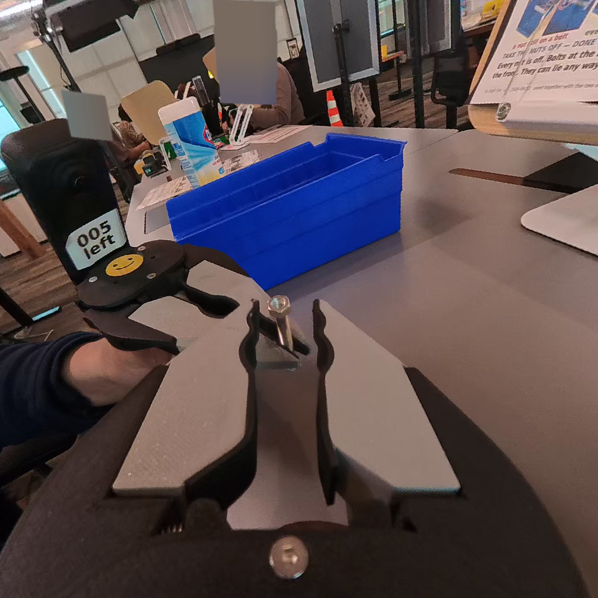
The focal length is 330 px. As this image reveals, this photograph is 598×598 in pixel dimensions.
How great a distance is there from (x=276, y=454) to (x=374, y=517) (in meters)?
0.182

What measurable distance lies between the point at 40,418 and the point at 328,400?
31.3 cm

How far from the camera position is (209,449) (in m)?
0.067

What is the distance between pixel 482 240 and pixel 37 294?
402.0 cm

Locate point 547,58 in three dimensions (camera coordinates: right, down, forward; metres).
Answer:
(0.188, -0.179, 0.276)

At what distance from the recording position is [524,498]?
59mm

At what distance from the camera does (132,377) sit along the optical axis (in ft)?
0.806

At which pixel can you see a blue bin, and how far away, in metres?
(290, 214), 0.366 metres

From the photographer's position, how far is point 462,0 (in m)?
2.704

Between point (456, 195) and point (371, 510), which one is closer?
point (371, 510)

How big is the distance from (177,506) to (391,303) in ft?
0.951

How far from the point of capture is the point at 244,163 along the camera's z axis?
1142mm

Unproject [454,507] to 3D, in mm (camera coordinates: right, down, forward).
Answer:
(29, 39, 58)

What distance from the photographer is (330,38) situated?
1199 mm

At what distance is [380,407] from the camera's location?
0.079 metres

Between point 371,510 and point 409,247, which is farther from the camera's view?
point 409,247

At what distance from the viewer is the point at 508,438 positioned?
18.8 cm
